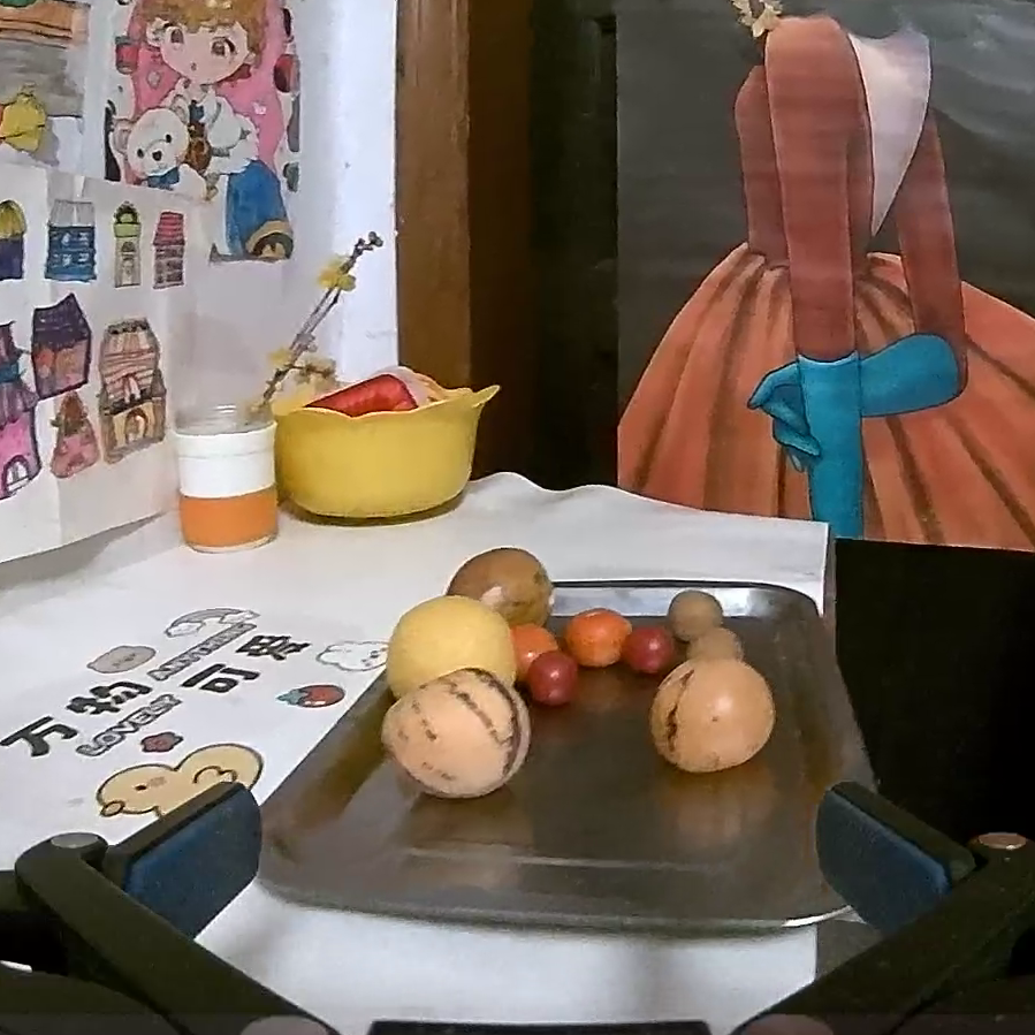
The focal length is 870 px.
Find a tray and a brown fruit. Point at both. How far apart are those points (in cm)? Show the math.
Tray: pixel (601, 836), depth ≈ 28.2 cm
Brown fruit: pixel (512, 581), depth ≈ 42.8 cm
Offset in the image plane ≈ 9.3 cm
Depth offset = 42.8 - 28.2 = 14.6 cm
Distance = sqrt(offset in the image plane^2 + depth offset^2) = sqrt(9.3^2 + 14.6^2) = 17.3 cm
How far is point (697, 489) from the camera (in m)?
1.031
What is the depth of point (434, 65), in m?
0.749
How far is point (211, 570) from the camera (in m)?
0.590
